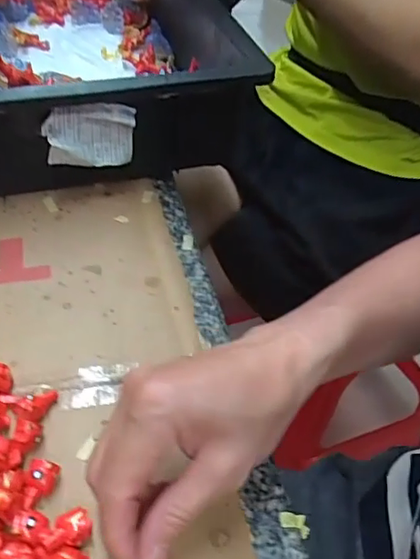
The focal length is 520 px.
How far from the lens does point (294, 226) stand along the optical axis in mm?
647

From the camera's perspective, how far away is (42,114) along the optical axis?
39.3 centimetres

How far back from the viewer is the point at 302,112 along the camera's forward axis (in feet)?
2.138

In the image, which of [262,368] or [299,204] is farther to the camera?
[299,204]

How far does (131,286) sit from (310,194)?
33.1cm

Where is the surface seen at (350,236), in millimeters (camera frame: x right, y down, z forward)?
(160, -47, 627)

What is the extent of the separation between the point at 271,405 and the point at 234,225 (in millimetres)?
485

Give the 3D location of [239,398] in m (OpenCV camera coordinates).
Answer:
(0.013, 0.051, 0.221)

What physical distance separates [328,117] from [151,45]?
21.5cm

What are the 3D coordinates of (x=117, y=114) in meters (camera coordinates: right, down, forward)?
(-0.071, -0.124, 0.412)

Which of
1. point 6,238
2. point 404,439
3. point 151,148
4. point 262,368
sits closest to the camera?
point 262,368

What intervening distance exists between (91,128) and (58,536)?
29.8 centimetres

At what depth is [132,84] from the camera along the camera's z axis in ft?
1.324

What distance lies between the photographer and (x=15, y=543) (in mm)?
231

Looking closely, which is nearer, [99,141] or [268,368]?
[268,368]

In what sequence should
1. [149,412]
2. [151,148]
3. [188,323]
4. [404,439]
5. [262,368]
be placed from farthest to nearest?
1. [404,439]
2. [151,148]
3. [188,323]
4. [262,368]
5. [149,412]

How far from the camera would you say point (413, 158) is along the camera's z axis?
2.037 ft

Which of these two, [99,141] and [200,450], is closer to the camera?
[200,450]

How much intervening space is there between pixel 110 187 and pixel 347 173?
29.9 centimetres

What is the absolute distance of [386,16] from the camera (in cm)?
49.7

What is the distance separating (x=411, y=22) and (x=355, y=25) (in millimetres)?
45

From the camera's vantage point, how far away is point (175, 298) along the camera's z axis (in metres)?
0.376

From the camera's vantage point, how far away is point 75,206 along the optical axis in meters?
0.441
